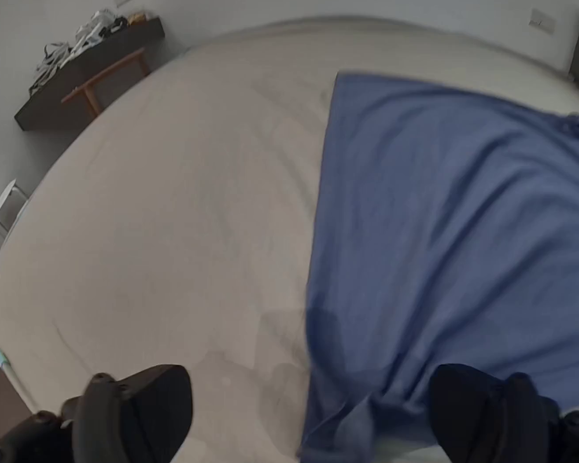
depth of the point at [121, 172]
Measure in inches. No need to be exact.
Depth: 13 inches.
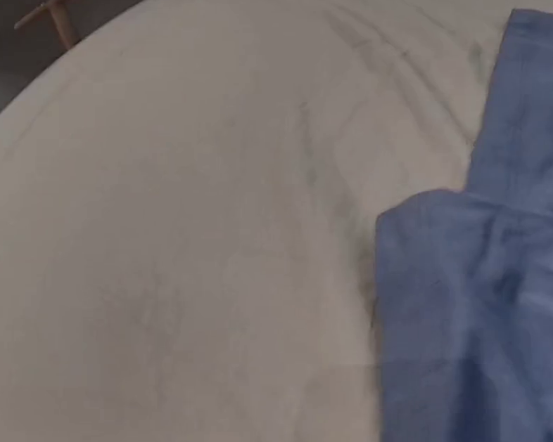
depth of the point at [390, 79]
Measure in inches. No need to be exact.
Depth: 9 inches.
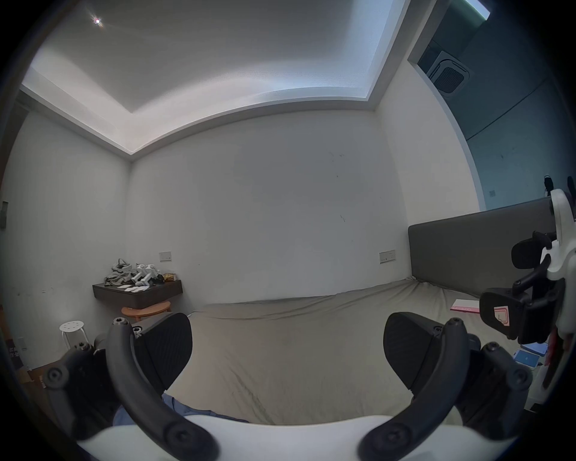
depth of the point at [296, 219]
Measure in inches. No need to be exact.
Depth: 58 inches.
